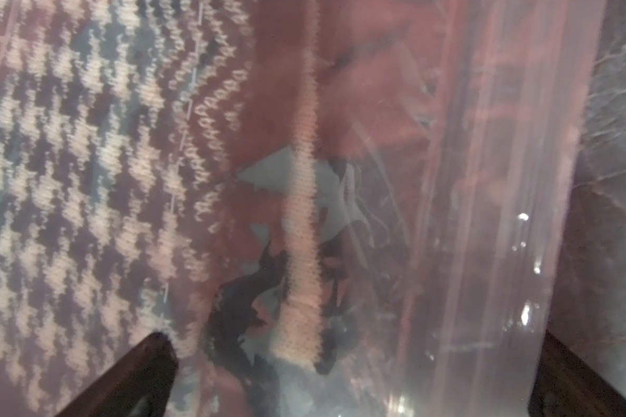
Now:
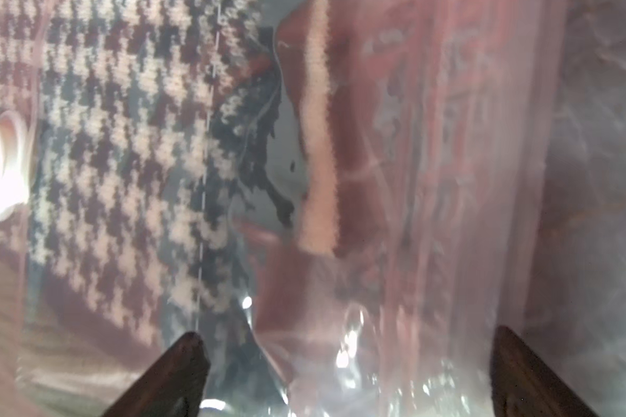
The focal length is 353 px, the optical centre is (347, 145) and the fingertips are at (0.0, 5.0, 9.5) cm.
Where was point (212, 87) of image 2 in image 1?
[186, 181]
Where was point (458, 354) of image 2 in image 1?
out of view
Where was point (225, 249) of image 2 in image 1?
[194, 358]
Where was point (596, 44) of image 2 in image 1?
[589, 178]
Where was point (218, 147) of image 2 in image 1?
[190, 247]
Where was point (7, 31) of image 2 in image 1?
out of view
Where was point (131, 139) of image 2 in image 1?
[87, 219]
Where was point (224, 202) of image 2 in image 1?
[195, 307]
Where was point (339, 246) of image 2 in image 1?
[322, 361]
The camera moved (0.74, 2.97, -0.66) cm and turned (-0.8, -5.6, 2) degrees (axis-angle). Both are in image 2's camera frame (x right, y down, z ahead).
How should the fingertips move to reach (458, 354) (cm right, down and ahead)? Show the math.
Match in image 1: out of view, so can't triangulate
Depth by eye ≈ 10.9 cm
Right of the camera ≈ 3.5 cm
Down from the camera ≈ 6.0 cm
Offset = (right, down, depth) - fingertips = (3.5, 6.0, 10.9) - (0.0, 5.0, 9.5) = (3.5, 1.0, 1.4) cm
If I closed now, would that point be between the fingertips? maybe
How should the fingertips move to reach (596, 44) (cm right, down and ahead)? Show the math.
Match in image 1: (589, 178)
Lens distortion: small
Corrected for the turn = (589, 178) rotated by (0.8, 5.6, -2) degrees = (644, 166)
Shift in y = 166 - 44 = 122 px
Pixels from centre = 166 - 145 = 21 px
Depth = (focal length × move down - pixels from centre × move ahead) / shift = (353 × 2.97 - 21 × (-0.66)) / 122 = (1048.41 - (-13.86)) / 122 = 1062.27 / 122 = 8.7 cm
Right of the camera ≈ 6.2 cm
Down from the camera ≈ -2.3 cm
Offset = (right, down, depth) - fingertips = (6.2, -2.3, 8.7) - (0.0, 5.0, 9.5) = (6.2, -7.3, -0.8) cm
If I closed now, would that point be between the fingertips? no
